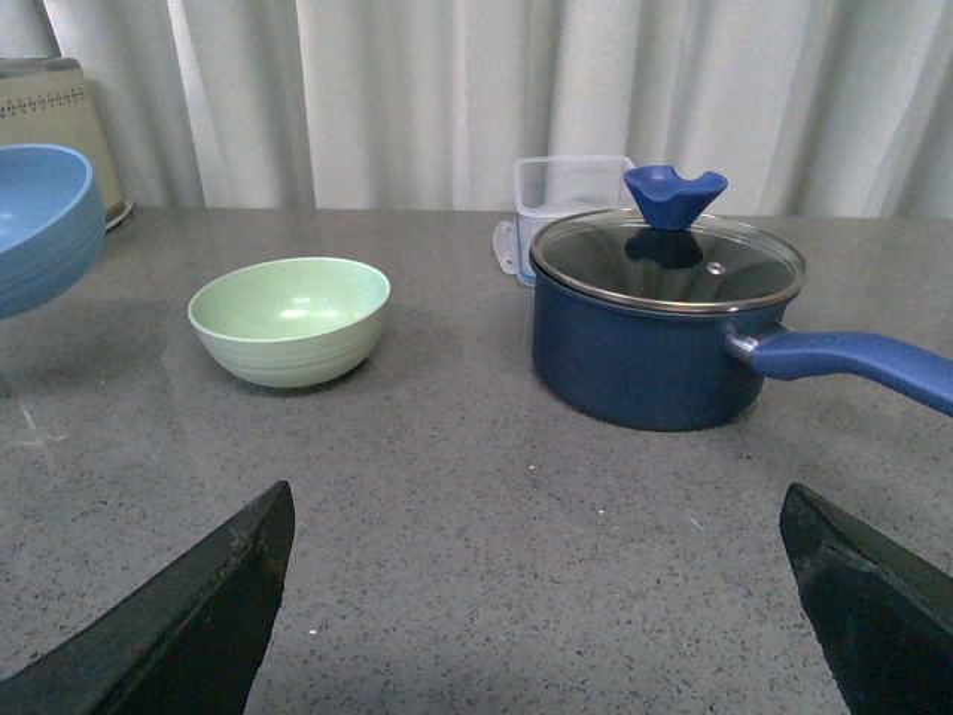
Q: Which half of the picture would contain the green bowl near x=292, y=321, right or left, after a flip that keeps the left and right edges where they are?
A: Left.
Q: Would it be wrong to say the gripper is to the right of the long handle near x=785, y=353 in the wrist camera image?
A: Yes.
